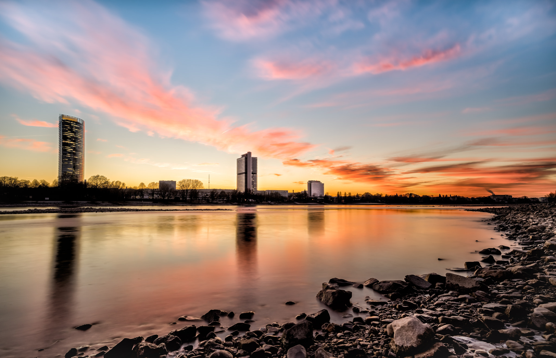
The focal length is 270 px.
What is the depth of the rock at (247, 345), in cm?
487.9
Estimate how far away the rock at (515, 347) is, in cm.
472.7
